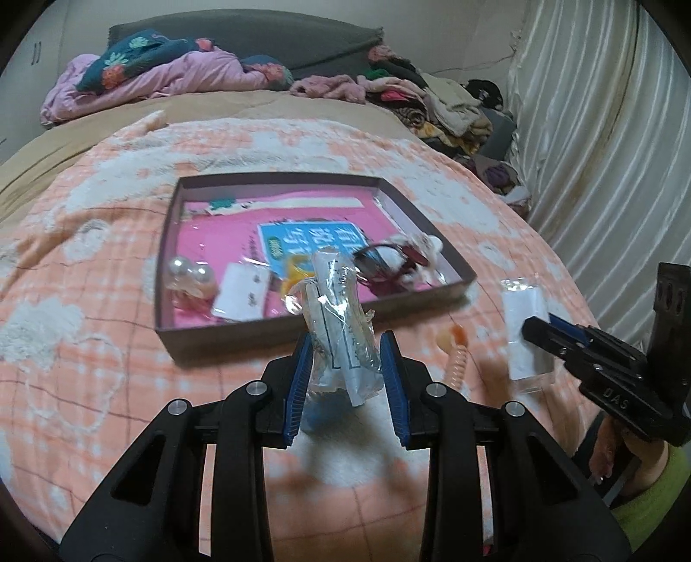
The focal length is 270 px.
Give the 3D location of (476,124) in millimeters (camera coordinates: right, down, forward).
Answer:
(903, -1034, 1452)

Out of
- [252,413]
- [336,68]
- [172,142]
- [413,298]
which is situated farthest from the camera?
[336,68]

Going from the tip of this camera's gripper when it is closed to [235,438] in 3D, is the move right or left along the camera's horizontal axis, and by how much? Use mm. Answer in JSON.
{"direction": "left", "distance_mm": 28}

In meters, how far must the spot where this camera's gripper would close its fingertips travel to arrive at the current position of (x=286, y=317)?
0.058

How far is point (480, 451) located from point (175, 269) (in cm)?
28.8

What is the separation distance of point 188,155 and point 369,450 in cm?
51.5

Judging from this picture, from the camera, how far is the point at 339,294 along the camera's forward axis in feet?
0.375

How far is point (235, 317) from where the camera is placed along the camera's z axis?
0.621 feet

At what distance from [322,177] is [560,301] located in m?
0.456

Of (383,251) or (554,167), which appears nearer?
(383,251)

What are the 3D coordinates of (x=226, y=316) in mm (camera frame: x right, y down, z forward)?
(-91, 31, 188)

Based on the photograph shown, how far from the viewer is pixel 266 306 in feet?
0.706

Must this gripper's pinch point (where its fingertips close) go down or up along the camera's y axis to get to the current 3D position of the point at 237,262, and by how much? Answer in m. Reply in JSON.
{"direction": "up", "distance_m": 0.047}

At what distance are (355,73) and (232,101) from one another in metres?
1.232

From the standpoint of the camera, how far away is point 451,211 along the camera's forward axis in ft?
1.534

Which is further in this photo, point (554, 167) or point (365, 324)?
point (554, 167)

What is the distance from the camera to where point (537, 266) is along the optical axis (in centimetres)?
40.6

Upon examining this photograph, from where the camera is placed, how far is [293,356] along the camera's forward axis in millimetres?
98

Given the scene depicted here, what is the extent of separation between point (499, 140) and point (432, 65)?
87.1cm

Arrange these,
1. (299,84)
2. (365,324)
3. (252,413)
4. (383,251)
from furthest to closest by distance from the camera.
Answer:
(299,84) → (383,251) → (365,324) → (252,413)

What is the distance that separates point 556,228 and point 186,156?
1.758 m

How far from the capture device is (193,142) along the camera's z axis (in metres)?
0.441

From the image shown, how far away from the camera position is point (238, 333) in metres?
0.166

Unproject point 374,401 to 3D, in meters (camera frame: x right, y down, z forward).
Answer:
(0.023, 0.097, 0.189)

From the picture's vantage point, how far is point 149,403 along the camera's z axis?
0.433ft

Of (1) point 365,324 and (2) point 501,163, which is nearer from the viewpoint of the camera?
(1) point 365,324

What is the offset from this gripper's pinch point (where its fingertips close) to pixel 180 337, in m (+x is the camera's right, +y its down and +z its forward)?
(-0.107, 0.006, 0.016)
